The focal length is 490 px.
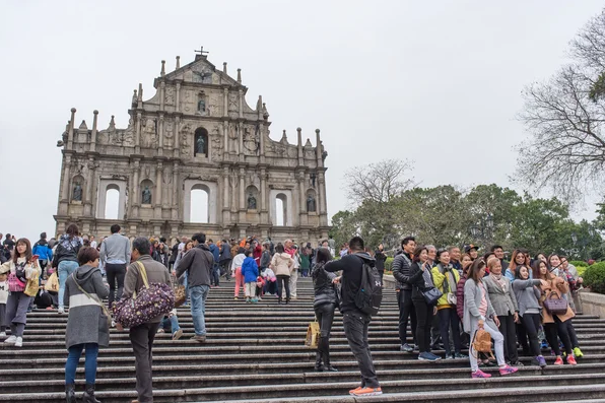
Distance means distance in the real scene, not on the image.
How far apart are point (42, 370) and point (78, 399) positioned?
1.23 metres

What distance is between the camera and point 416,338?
769cm

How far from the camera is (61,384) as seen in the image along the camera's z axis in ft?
19.5

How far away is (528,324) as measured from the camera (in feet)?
25.1

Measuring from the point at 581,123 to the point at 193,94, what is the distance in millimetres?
24785

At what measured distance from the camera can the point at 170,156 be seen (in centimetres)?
3238

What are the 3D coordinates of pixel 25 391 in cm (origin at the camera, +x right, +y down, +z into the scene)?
(-331, 227, 588)

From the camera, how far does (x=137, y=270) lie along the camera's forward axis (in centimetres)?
557

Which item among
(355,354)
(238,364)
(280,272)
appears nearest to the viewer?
(355,354)

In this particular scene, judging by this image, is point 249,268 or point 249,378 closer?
point 249,378

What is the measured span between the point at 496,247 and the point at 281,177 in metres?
26.1

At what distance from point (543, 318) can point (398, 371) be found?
2.76m

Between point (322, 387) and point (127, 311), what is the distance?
8.26 feet

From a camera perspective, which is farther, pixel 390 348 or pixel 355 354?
pixel 390 348

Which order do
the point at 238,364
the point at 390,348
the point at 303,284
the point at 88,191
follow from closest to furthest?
the point at 238,364
the point at 390,348
the point at 303,284
the point at 88,191

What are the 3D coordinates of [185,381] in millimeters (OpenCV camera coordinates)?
(-1461, 2239, 6127)

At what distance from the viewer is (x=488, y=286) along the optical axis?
7440 mm

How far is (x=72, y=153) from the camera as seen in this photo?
101 ft

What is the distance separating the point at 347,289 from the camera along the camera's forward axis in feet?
19.3

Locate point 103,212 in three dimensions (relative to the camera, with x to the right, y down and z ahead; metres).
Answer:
(-12.46, 0.70, 30.72)

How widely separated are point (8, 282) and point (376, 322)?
6.59 meters

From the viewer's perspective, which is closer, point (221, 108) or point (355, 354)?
point (355, 354)

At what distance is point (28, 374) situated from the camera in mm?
6291
